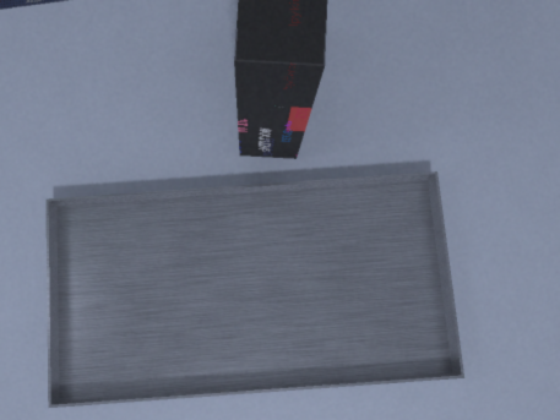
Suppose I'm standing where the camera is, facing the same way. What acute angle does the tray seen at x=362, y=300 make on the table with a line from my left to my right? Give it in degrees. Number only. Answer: 5
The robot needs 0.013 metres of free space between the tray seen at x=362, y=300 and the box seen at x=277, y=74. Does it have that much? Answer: yes
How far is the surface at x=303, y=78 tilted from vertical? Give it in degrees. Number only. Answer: 0
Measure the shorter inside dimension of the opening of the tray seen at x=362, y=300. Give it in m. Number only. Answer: 0.158
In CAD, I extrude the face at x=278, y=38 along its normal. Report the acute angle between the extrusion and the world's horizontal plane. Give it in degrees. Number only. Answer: 90
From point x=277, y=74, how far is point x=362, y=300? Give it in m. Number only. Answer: 0.209
